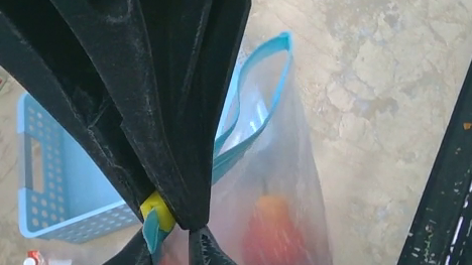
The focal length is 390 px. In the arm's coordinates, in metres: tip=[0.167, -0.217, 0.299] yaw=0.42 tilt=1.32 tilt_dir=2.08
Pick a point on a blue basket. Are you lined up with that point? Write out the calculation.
Blue basket: at (69, 203)
Spot straight below the gripper: (175, 227)
Error right in the image ≈ -0.265 m
Error up in the image ≈ 0.145 m
Image right, in the arm's axes = (cos(yaw), sin(yaw)) = (cos(0.42), sin(0.42)) = (0.913, 0.408)
Image up, in the arm's axes = (-sin(yaw), cos(yaw)) = (-0.408, 0.913)
Move = error right * image right + error up * image up = -0.265 * (0.913, 0.408) + 0.145 * (-0.408, 0.913) = (-0.301, 0.024) m
Goal = tip + move = (0.167, -0.217) + (-0.301, 0.024) = (-0.134, -0.193) m
Length of the move = sqrt((-0.301)^2 + 0.024^2) = 0.302 m
Lined up (within 0.02 m)? 0.302 >= 0.02, so no
